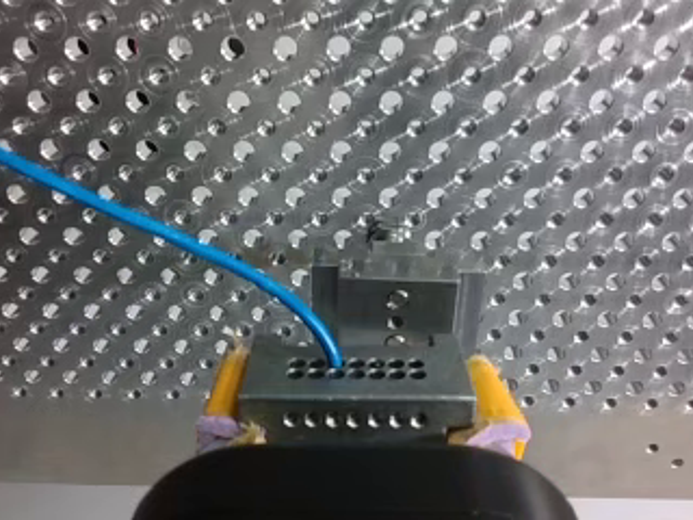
**Estimate depth: the holder @ (x=397, y=297). Answer in millimetres.**
148 mm

**Who is nearer to the camera, the metal connector @ (x=354, y=375) or the table @ (x=592, y=163)?**
The metal connector

**What depth does the camera see point (x=535, y=460) at in millimetres?**
343 mm

**From where this photo was taken, how far away is point (x=520, y=174) in millimetres?**
267 mm

**Who is nearer to the camera, point (x=118, y=27) or point (x=152, y=261)?**
Point (x=118, y=27)

**Identify the one closer to the camera: point (x=393, y=280) or point (x=325, y=144).**
Point (x=393, y=280)

